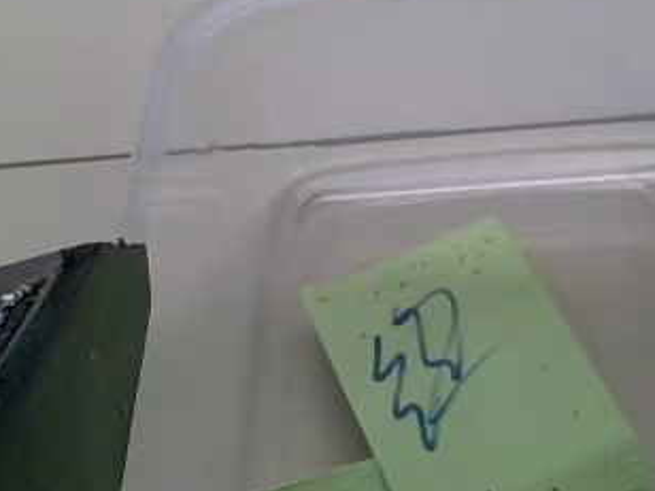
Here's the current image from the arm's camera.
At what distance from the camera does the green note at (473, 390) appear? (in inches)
around 7 inches

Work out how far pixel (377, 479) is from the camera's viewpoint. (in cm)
around 17 centimeters

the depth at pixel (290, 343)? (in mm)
around 203 millimeters

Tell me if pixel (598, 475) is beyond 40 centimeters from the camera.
no

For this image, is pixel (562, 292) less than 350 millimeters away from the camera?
yes

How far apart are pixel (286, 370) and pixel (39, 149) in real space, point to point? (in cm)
around 11 centimeters

